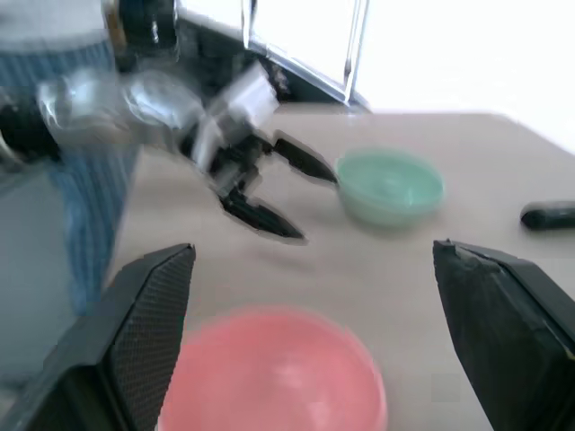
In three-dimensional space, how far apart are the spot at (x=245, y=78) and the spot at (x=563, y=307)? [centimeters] Approximately 28.5 cm.
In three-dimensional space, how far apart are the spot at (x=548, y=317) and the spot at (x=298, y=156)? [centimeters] Approximately 31.6 cm.
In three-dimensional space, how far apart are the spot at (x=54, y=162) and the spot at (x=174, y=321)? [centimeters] Approximately 33.9 cm.
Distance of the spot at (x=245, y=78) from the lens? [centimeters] Approximately 30.1 cm.
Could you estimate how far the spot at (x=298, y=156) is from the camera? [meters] Approximately 0.367 m.
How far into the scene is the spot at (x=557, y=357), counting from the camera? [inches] Approximately 2.2 in.
